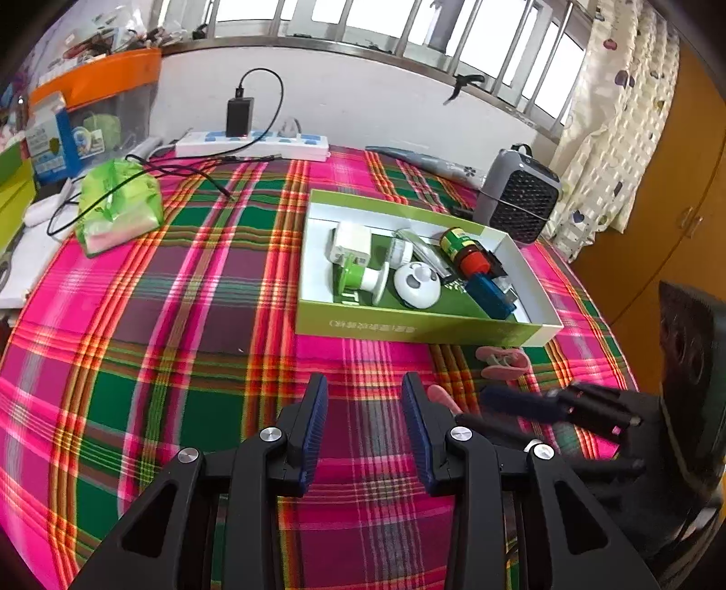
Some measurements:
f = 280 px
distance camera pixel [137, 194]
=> approx. 18.9 cm
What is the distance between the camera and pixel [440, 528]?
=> approx. 12.1 cm
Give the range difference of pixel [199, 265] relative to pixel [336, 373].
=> approx. 2.9 cm
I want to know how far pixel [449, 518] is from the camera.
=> approx. 12.6 cm
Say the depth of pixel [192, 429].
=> approx. 12.6 cm
